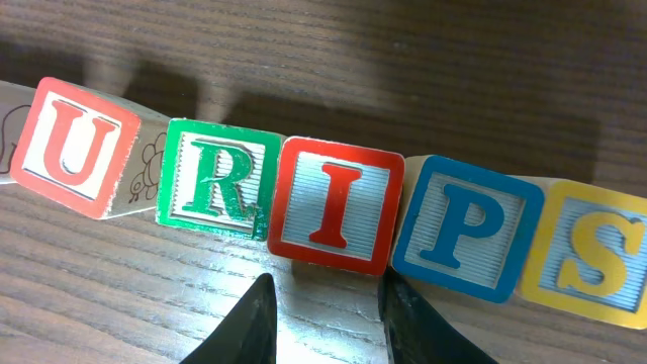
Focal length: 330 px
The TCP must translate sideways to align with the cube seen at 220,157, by 25 mm left.
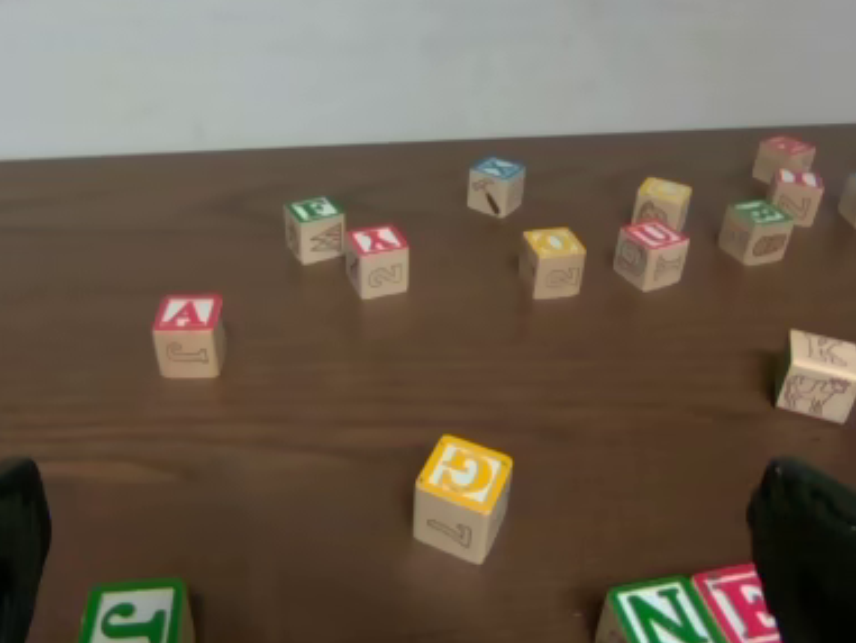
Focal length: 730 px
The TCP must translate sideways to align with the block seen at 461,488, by 26 mm right.
